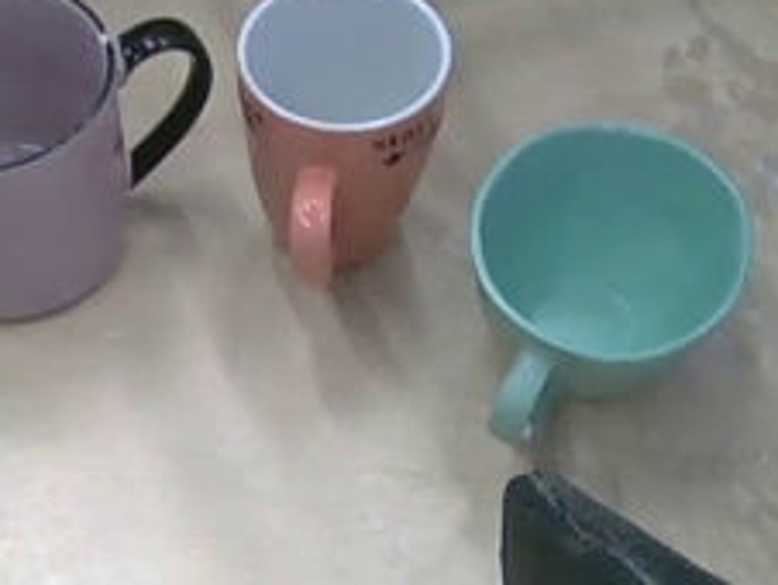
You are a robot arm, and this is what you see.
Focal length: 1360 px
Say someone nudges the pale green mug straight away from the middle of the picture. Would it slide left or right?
Right
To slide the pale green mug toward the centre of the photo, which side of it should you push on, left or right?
Right
